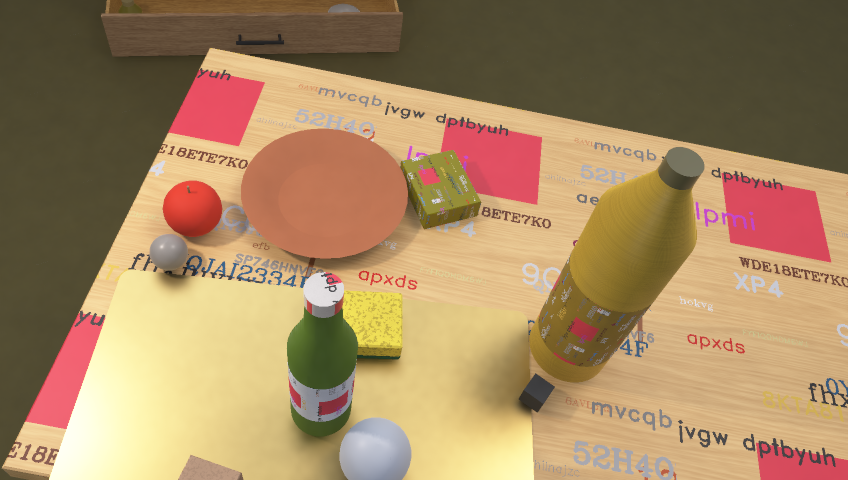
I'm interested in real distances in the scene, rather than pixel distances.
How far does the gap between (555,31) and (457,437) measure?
5.829ft

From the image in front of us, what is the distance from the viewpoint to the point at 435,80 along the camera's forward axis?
204.4cm

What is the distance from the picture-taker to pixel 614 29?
228.2 cm

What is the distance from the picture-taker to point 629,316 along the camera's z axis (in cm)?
65.8

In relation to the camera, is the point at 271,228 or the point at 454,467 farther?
the point at 271,228

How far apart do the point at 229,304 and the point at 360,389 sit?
6.73 inches

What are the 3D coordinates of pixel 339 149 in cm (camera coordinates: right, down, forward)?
(-10.6, -11.4, 90.7)

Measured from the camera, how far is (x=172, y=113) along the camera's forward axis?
185.0 cm

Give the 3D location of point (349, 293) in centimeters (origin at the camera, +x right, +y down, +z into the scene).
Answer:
(-8.0, 5.7, 76.9)

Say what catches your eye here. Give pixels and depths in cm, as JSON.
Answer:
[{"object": "block", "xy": [536, 392], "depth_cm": 73.6}, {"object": "box", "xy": [440, 189], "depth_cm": 86.8}]

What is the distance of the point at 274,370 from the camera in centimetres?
73.9

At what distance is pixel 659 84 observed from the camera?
2.157 meters

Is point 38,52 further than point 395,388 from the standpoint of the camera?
Yes

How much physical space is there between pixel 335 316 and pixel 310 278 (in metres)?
0.035

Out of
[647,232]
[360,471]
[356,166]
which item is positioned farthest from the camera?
[356,166]

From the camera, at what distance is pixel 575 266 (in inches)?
25.83

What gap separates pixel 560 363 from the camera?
0.751 metres

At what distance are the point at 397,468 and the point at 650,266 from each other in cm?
28.3
